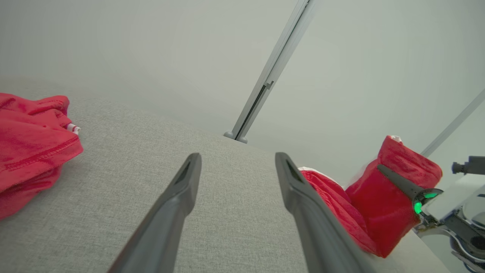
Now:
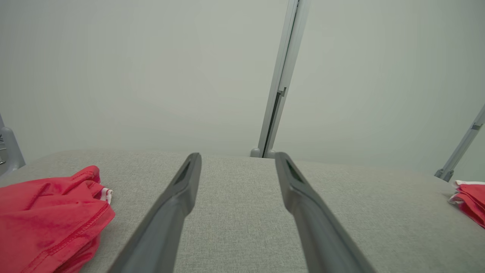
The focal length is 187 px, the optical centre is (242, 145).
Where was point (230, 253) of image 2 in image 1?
[193, 212]
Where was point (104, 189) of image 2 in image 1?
[70, 125]
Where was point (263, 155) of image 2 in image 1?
[235, 139]
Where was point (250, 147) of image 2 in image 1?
[224, 129]
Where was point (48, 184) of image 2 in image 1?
[12, 100]
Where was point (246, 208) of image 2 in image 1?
[215, 178]
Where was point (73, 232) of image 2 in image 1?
[36, 154]
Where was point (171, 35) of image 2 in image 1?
out of view
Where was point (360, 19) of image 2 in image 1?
[355, 39]
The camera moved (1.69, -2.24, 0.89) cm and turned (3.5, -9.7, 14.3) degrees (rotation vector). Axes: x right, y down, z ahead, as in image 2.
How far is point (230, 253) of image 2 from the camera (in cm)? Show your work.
Match in image 1: (193, 212)
Lens distortion: small
Without the rotation = (193, 212) rotated by (-3.5, 9.7, -14.3) degrees = (244, 230)
Parallax in y = 230 - 253 = -23 px
Pixels from centre = 230 - 145 = 85 px
Depth = (focal length × move down - pixels from centre × move ahead) / parallax = (187 × (-2.24) - 85 × 0.89) / (-23) = (-418.88 - 75.65) / (-23) = -494.53 / (-23) = 21.5 cm
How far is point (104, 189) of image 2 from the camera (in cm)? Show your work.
Match in image 1: (70, 125)
Lens distortion: too large to triangulate
Depth ≈ 25.6 cm
